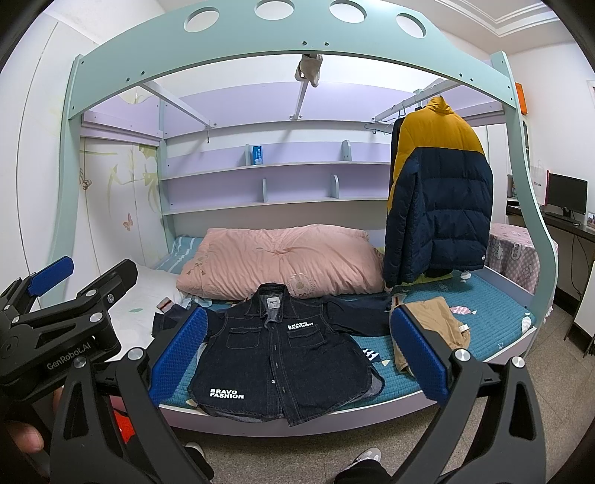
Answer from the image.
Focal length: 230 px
is the camera less than 750 millimeters away from the spot at pixel column 372, row 171
Answer:
Nope.
how far away is the spot at pixel column 120, row 241 from the camera in this shot
I need it in mm. A rough figure will do.
Answer:
939 millimeters.
Which has the larger distance to the camera, the spot at pixel column 187, row 259 or the spot at pixel column 452, row 213?
Answer:
The spot at pixel column 187, row 259.
Say whether the spot at pixel column 464, row 339 sits closer to the lens than the spot at pixel column 460, row 310 does.
Answer:
Yep.
How far does the spot at pixel column 452, row 213 sit from the spot at pixel column 120, row 241 in mm? A rough figure will do.
Answer:
1614 millimeters.
How far does the camera sit from the spot at pixel column 317, row 117 in mm? A rough figure will do.
Answer:
1405 millimeters.
